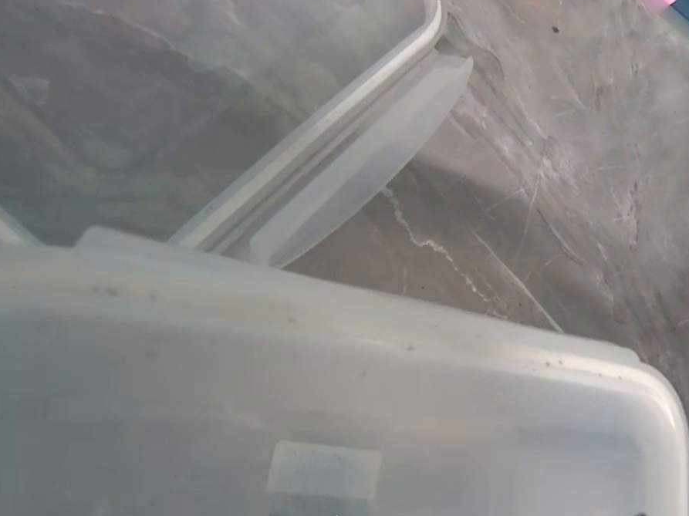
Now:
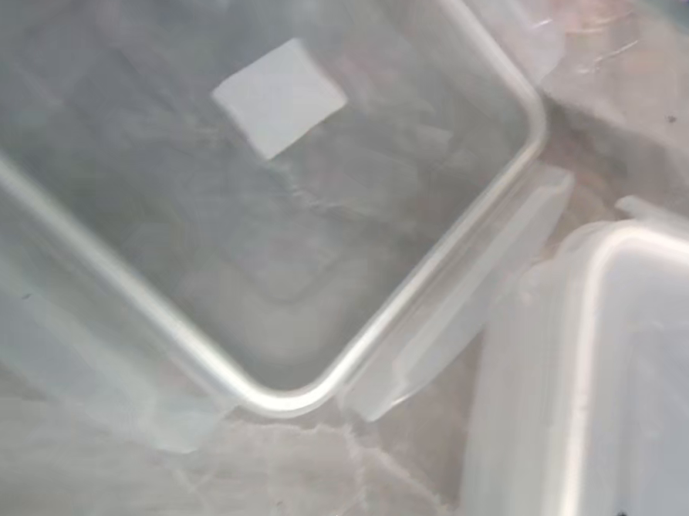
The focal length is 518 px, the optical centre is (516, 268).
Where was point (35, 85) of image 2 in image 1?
out of view
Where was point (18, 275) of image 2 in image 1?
out of view
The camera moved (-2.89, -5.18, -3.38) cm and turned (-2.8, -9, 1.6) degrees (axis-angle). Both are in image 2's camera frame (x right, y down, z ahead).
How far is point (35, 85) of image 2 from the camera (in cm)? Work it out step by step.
In image 1: out of view, so can't triangulate
Estimated depth ≈ 16.2 cm
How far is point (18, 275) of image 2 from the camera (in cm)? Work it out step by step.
In image 1: out of view, so can't triangulate
Estimated depth ≈ 15.4 cm
